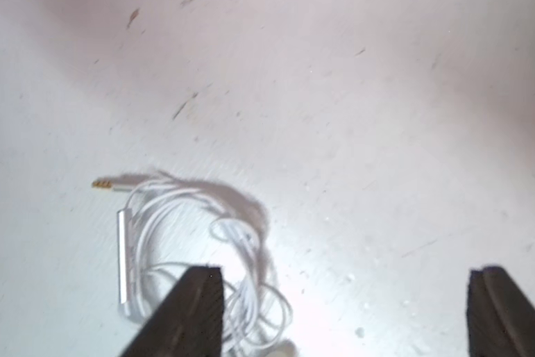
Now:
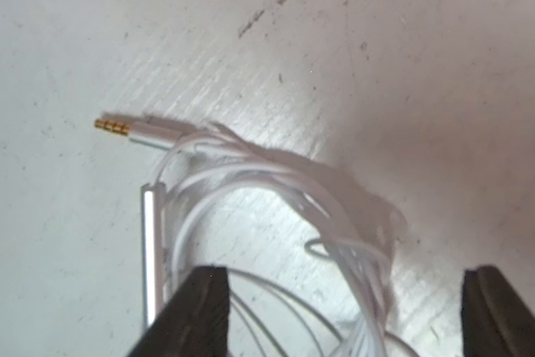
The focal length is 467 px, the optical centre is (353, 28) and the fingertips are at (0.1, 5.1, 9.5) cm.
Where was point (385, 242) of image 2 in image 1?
[259, 226]
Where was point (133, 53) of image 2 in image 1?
[115, 139]
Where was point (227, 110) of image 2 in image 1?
[167, 162]
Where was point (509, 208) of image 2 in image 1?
[320, 192]
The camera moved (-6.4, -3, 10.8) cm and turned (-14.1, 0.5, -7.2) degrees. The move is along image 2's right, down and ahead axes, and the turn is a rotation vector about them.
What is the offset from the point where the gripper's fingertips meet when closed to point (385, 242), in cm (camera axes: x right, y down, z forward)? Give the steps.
In image 1: (259, 226)
Lens distortion: small
Corrected for the turn = (259, 226) rotated by (14.1, -0.5, 7.2) degrees = (245, 89)
Disparity in y = 89 − 242 = -153 px
Pixels from centre = 89 − 28 = 61 px
Depth = (focal length × move down − pixels from centre × move ahead) ÷ disparity = (467 × (-3) − 61 × 10.8) ÷ (-153) = (-1401 − 658.8) ÷ (-153) = -2059.8 ÷ (-153) = 13.5 cm
Right of the camera ≈ 0.9 cm
Down from the camera ≈ 5.8 cm
From the fingertips = (right, down, depth) − fingertips = (0.9, 5.8, 13.5) − (0.1, 5.1, 9.5) = (0.8, 0.7, 4.0) cm
Between the fingers? no
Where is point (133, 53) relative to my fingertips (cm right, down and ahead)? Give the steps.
In image 1: (115, 139)
Lens distortion: small, but non-square pixels can throw off triangulation
Estimated depth ≈ 14.4 cm
Right of the camera = (x − centre x) × depth ÷ focal length = (133 − 353) × 14.4 ÷ 467 = -6.8 cm
Down from the camera = (y − centre y) × depth ÷ focal length = (53 − 28) × 14.4 ÷ 467 = 0.8 cm
From the fingertips = (right, down, depth) − fingertips = (-6.8, 0.8, 14.4) − (0.1, 5.1, 9.5) = (-6.9, -4.3, 4.9) cm
Between the fingers? no
